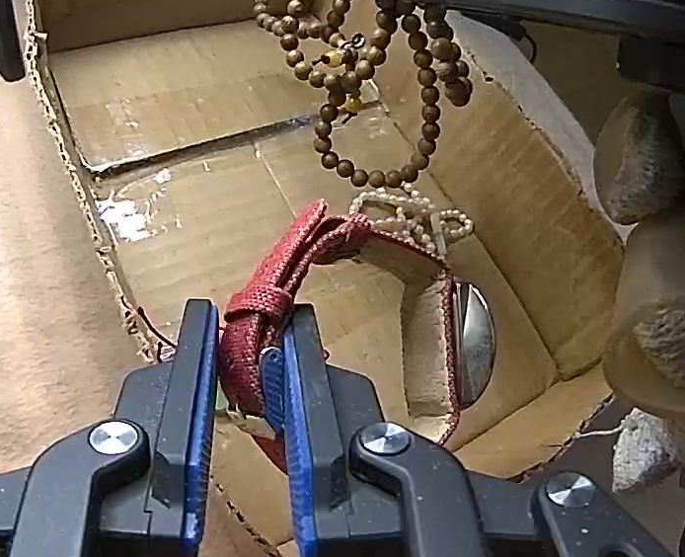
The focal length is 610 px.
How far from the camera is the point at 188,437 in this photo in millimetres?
84

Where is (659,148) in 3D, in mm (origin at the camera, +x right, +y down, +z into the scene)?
(64, -22, 108)

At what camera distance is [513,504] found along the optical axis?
0.079 m

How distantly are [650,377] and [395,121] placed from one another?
224mm

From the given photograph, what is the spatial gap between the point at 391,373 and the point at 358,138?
118mm

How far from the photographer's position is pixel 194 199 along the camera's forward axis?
244 millimetres

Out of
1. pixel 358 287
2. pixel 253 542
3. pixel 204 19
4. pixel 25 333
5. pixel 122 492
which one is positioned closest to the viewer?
pixel 122 492

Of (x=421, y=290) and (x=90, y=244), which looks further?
(x=90, y=244)

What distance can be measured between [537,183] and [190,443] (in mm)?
207

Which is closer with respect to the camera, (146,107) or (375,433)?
(375,433)

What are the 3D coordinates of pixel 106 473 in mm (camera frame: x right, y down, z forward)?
(-30, 27, 73)

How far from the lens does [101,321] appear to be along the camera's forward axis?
0.698 feet

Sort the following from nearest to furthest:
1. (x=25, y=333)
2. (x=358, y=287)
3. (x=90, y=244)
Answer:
(x=25, y=333)
(x=90, y=244)
(x=358, y=287)

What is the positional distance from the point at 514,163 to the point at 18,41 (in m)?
0.241

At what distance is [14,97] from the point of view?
245mm

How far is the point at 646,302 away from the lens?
9.7 centimetres

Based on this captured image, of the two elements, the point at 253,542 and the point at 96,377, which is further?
the point at 96,377

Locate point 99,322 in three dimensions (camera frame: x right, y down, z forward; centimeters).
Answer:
(-8.9, 1.8, 21.3)

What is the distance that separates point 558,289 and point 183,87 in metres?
0.193

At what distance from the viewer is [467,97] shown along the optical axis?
7.01 inches

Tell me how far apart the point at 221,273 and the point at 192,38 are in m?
0.134

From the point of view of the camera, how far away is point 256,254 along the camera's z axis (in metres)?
0.243

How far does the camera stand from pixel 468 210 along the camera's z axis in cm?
28.3
